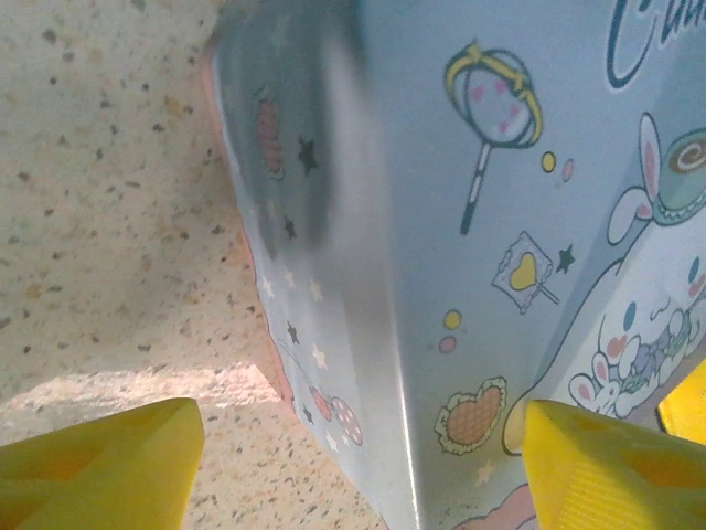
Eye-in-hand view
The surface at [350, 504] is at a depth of 180 millimeters.
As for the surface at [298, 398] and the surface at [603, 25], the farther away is the surface at [298, 398].
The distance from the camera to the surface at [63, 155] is 96 millimeters.
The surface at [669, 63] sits 82 millimeters from the camera.
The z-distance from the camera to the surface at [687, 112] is 91 millimeters.
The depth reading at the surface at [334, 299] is 77 millimeters.
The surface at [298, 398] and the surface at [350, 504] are 83 millimeters apart.
